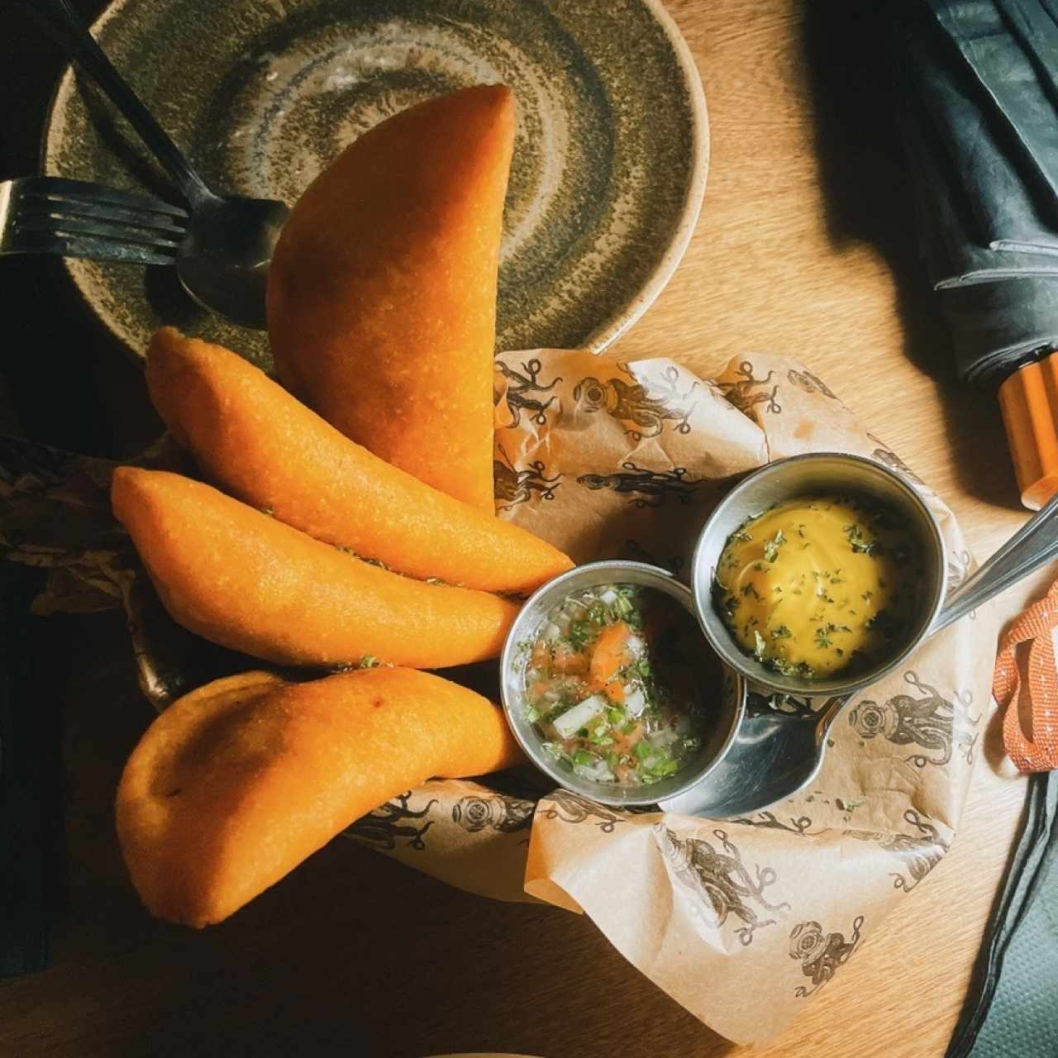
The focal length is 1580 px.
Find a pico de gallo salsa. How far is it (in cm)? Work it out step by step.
Pixel: (616, 683)
Endpoints: (603, 586), (628, 785)
Apparent span = √((628 - 603)² + (785 - 586)²) = 201 px
True span ≈ 5.3 cm
Depth = focal length × true span / apparent span = 1580 × 5.3 / 201 = 41.7 cm
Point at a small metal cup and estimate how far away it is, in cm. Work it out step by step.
Pixel: (818, 483)
Endpoints: (703, 630), (917, 494)
Apparent span = √((917 - 703)² + (630 - 494)²) = 254 px
True span ≈ 6.6 cm
Depth = focal length × true span / apparent span = 1580 × 6.6 / 254 = 41.1 cm
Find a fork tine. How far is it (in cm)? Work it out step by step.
Pixel: (97, 214)
Endpoints: (19, 203), (184, 225)
Apparent span = √((184 - 19)² + (225 - 203)²) = 166 px
True span ≈ 4.1 cm
Depth = focal length × true span / apparent span = 1580 × 4.1 / 166 = 39.0 cm
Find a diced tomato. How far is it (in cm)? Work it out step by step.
Pixel: (611, 653)
Endpoints: (599, 686), (622, 621)
Apparent span = √((622 - 599)² + (686 - 621)²) = 69 px
True span ≈ 1.8 cm
Depth = focal length × true span / apparent span = 1580 × 1.8 / 69 = 41.2 cm
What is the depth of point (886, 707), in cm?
41.2
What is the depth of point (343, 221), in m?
0.37
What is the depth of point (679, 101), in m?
0.42
